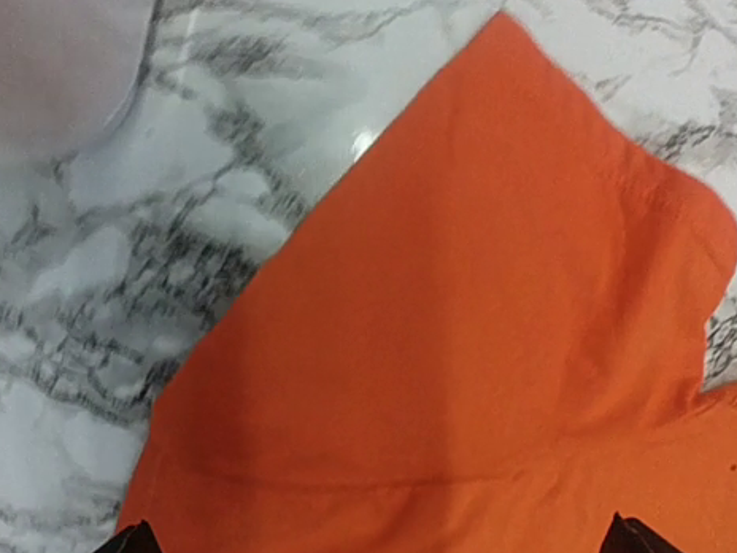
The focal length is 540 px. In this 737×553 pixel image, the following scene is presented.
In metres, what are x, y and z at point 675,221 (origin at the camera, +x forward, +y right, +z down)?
(0.188, 0.122, -0.022)

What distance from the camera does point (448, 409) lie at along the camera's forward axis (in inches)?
7.00

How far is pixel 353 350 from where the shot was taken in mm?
174

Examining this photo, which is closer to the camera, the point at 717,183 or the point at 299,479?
the point at 299,479

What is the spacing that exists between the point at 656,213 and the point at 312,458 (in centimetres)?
15.7

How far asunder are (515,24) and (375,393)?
14.7cm

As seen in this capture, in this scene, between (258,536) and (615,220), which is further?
(615,220)

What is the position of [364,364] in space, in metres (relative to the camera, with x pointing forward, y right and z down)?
(0.174, -0.001, 0.029)

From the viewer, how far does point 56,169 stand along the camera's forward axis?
161 mm

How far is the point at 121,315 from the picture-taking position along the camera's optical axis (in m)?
0.164

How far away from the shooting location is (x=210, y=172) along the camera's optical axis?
17.0cm

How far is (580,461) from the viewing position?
0.608 ft

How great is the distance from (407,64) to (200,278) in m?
0.103

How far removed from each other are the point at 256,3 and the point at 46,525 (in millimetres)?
204

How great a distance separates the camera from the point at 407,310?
17.6cm

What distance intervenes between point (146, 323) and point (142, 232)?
3.0 centimetres

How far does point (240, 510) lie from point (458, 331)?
9.6cm

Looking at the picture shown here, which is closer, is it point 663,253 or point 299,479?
point 299,479

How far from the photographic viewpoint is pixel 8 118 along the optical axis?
15.7cm

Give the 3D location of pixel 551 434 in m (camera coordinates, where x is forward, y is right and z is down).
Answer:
(0.184, 0.067, 0.058)

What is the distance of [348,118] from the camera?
177mm
